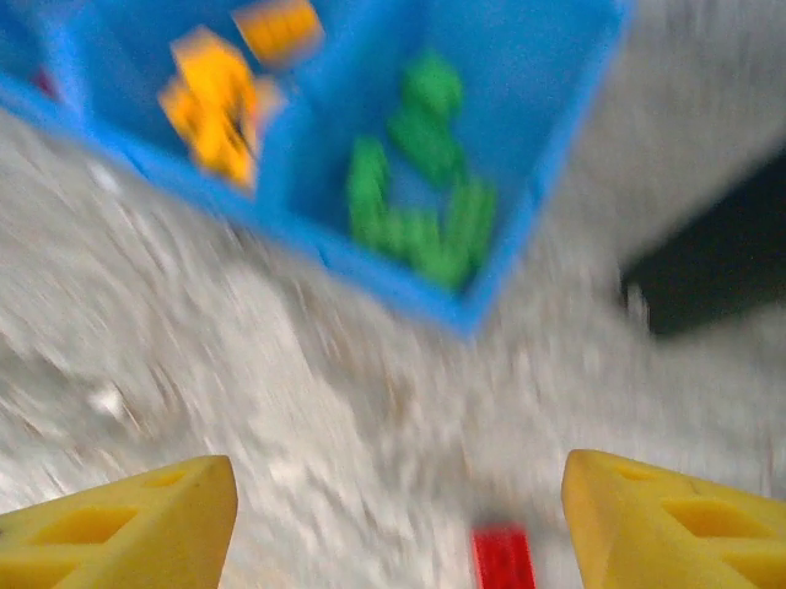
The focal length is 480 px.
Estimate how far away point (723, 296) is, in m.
0.253
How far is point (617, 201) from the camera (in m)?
0.387
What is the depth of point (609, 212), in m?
0.384
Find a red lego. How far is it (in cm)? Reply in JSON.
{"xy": [504, 563], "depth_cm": 28.2}
